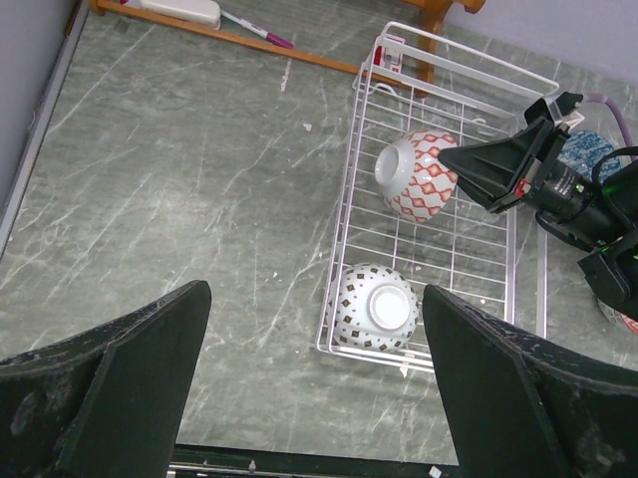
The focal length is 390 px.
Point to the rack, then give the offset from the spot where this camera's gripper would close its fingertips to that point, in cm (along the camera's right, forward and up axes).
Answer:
(451, 268), offset (19.4, 42.2, -2.0)

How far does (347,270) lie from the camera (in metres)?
0.462

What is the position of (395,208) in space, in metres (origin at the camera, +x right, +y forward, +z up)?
(0.093, 0.468, 0.040)

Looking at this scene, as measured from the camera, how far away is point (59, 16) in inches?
19.70

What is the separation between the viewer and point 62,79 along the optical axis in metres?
0.498

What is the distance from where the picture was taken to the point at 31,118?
47.7cm

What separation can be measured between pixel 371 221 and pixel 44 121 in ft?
1.448

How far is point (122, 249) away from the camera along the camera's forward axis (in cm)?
47.0

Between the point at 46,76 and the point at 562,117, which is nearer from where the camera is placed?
the point at 562,117

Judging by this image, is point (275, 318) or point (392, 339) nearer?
point (392, 339)

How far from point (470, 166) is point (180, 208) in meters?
0.349

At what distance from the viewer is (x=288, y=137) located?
0.556 metres

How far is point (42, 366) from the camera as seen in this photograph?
0.228ft

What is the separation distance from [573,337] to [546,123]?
0.364m

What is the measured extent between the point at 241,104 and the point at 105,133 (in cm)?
18.3

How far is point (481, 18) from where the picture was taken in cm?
67.1

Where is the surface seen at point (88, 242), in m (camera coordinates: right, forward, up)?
(-0.274, 0.462, -0.001)

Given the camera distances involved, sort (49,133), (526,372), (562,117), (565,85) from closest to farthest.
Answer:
(526,372), (562,117), (49,133), (565,85)
